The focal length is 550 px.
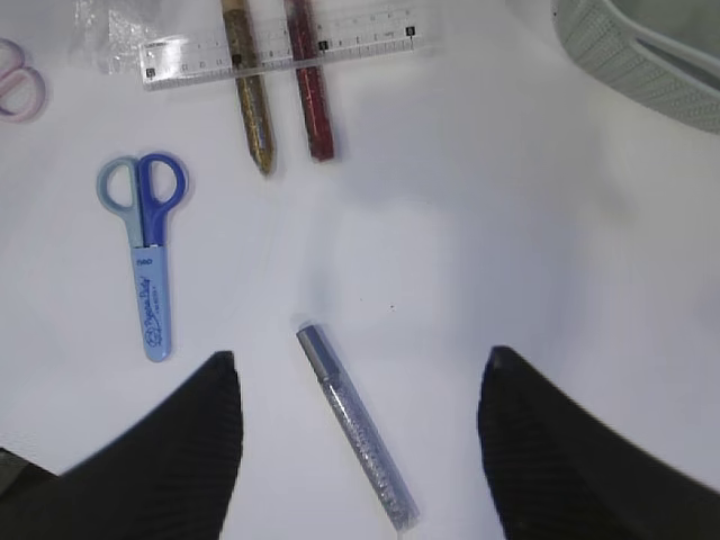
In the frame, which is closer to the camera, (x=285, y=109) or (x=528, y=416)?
(x=528, y=416)

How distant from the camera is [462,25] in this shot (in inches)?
12.70

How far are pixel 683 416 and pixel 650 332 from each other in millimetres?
51

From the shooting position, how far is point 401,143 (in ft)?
1.064

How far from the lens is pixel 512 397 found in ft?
0.318

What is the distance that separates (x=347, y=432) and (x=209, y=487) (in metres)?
0.228

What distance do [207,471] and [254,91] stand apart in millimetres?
260

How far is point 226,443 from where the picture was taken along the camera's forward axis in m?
0.106

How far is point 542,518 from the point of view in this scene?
8.6cm

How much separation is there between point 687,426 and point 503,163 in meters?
0.183

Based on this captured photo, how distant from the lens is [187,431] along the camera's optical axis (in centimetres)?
8.6

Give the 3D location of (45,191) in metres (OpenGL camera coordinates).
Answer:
(-0.190, 0.035, -0.335)

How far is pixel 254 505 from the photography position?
0.329 metres

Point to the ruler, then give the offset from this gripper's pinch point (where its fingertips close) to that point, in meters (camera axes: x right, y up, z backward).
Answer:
(281, 51), offset (-0.046, 0.141, -0.203)

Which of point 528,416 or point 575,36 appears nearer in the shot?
point 528,416

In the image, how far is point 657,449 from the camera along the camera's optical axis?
0.317 m

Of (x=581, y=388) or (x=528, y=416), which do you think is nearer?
(x=528, y=416)

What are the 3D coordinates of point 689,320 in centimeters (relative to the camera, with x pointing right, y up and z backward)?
(18.6, -4.0, -31.6)
